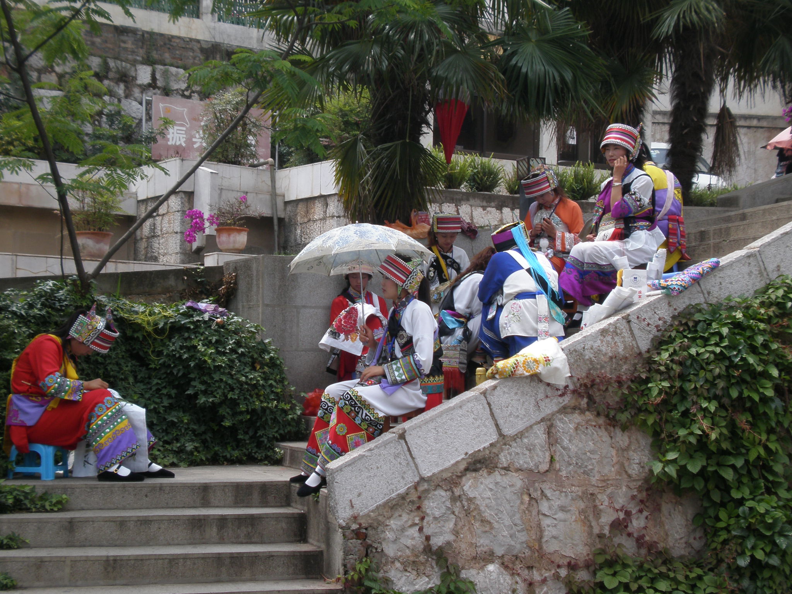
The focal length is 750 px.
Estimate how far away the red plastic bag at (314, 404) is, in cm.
787.5
